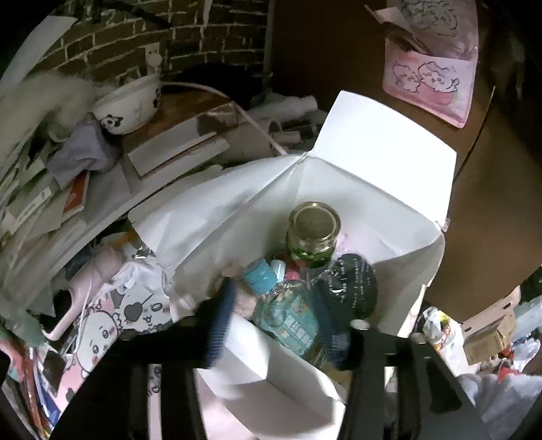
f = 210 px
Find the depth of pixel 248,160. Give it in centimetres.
Along the camera's viewing axis, pixel 248,160 is 34.0 centimetres out.
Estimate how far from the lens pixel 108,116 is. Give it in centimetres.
The distance from the camera to pixel 108,116 is 17.3 centimetres.
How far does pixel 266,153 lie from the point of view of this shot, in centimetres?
The estimated depth of pixel 266,153 from the camera is 30.9 centimetres.
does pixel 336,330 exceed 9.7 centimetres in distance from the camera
No
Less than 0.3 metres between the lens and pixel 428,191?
Yes
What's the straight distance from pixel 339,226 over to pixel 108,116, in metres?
Between pixel 339,226 and pixel 108,116, the distance is 0.299 metres.
